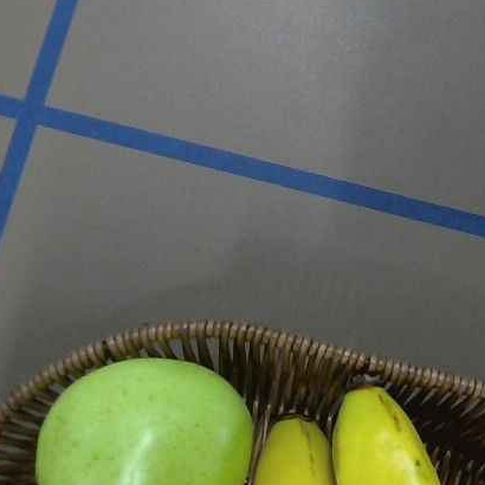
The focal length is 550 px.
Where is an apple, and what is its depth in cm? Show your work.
Location: (147, 437)
Edge pixels: (39, 437), (251, 437)
Size in pixels = 251 - 39 = 212 px
Real size ≈ 7.6 cm
Distance = focal length × real size / size in pixels = 550 × 7.6 / 212 = 19.7 cm
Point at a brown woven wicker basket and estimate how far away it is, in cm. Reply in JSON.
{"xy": [483, 431], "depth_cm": 24.0}
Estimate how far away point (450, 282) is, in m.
0.268
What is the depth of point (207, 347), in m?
0.237
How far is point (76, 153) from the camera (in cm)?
26.6
